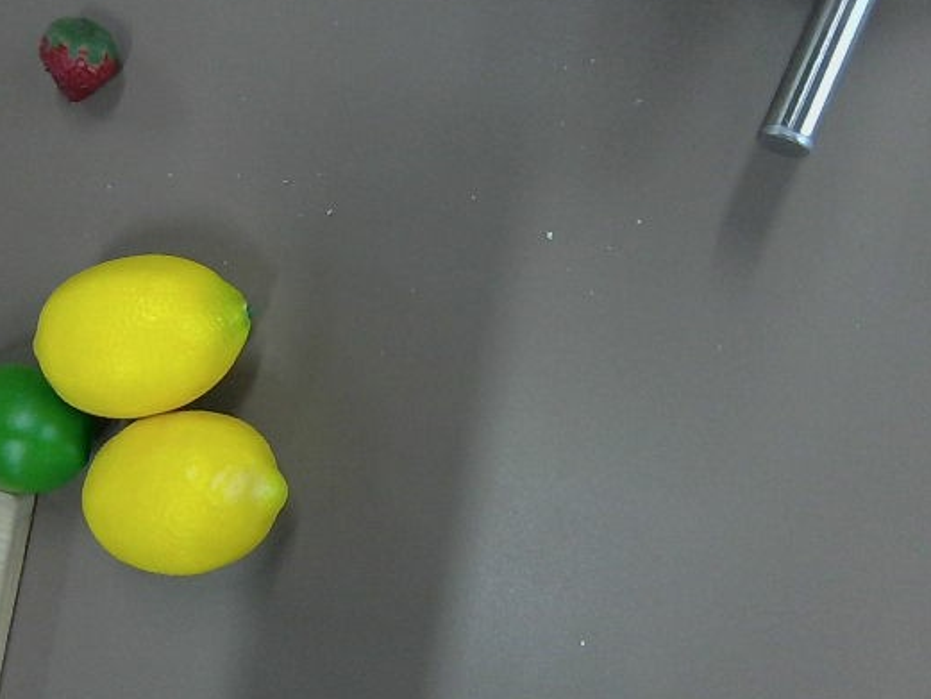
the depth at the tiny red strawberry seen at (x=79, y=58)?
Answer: 35.6 centimetres
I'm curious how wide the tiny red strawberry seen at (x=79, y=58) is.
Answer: 3.2 centimetres
